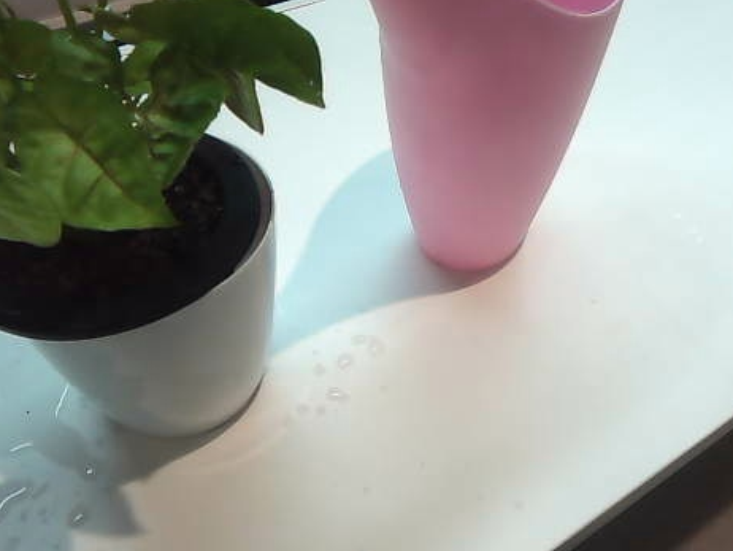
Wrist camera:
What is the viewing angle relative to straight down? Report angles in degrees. about 43°
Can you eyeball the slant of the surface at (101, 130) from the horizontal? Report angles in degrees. about 25°
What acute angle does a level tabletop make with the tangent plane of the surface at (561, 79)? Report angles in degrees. about 81°
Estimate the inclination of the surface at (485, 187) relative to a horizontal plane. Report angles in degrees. about 76°
